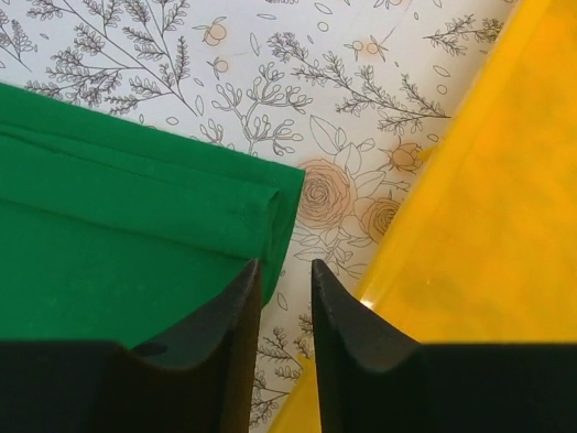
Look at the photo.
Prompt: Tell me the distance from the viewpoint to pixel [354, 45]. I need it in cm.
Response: approx. 25.1 centimetres

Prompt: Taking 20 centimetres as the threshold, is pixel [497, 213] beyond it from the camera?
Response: yes

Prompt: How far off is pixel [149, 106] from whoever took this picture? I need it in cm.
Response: approx. 23.2 centimetres

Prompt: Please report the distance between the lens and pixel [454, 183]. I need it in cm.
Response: approx. 24.6 centimetres

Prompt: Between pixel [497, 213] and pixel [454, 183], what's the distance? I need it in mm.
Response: approx. 31 millimetres

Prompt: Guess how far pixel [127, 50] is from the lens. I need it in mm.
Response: approx. 234 millimetres

